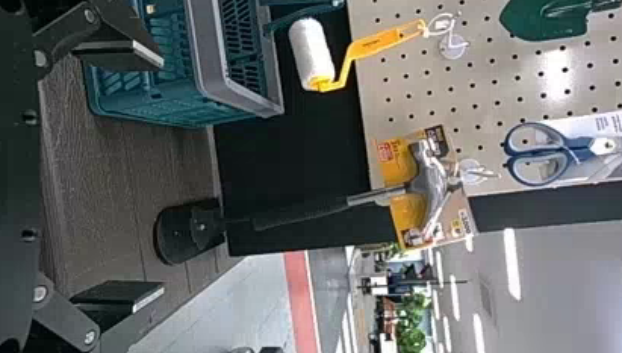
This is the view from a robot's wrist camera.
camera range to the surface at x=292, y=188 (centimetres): 53.7
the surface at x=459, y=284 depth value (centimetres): 459.0
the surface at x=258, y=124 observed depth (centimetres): 54.4
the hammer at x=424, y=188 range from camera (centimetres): 38.8
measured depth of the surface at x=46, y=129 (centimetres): 29.3
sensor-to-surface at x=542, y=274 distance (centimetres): 376.0
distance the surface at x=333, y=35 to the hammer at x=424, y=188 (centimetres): 27.7
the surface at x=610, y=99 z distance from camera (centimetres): 41.4
